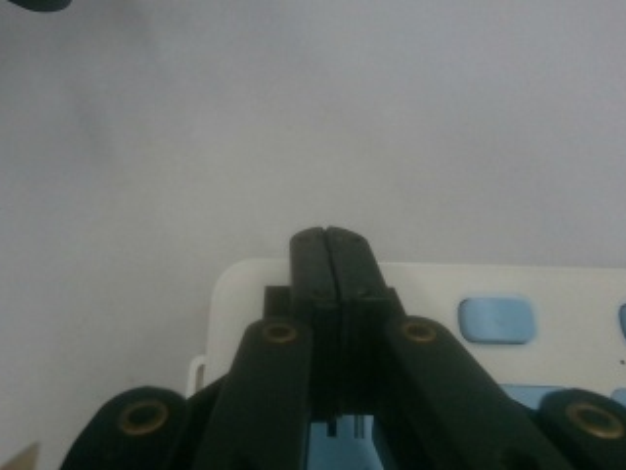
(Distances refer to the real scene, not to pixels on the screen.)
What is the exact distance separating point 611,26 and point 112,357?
0.24 m

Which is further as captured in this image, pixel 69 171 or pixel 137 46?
pixel 137 46

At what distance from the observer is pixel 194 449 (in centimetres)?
5.6

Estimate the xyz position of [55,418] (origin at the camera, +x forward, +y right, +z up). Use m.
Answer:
(0.124, -0.078, -0.056)

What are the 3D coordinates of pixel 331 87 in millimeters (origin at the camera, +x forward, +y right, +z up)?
(171, 7, 59)

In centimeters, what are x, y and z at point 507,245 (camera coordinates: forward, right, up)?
(15.3, 6.8, -0.4)

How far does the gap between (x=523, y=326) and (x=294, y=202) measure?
81mm

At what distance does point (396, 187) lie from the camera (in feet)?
0.52

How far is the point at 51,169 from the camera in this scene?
5.94 inches

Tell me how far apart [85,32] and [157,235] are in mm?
100

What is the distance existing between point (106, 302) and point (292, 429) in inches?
4.21

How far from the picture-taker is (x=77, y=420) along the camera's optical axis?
4.88 inches

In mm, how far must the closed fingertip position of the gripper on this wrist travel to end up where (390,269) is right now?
19

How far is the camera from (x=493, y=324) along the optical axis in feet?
0.36

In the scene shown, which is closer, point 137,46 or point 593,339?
point 593,339

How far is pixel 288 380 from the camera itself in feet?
0.20

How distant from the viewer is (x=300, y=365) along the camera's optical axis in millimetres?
64

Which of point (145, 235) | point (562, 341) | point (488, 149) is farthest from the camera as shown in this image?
point (488, 149)

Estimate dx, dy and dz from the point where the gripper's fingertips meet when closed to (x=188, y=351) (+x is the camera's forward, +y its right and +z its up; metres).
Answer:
(0.020, -0.041, -0.031)

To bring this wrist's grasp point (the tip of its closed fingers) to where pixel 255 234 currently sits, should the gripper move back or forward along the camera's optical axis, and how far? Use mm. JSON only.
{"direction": "forward", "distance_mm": 36}

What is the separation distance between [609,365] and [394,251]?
0.217 ft

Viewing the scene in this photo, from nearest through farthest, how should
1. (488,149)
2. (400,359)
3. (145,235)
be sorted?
(400,359)
(145,235)
(488,149)

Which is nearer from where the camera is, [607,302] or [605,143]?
[607,302]

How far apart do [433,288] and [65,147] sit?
139mm

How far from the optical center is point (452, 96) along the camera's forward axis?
6.77 inches

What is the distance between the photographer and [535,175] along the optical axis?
16.3 cm

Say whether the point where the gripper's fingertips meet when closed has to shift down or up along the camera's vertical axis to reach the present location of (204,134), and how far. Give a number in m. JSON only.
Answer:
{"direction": "up", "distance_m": 0.045}
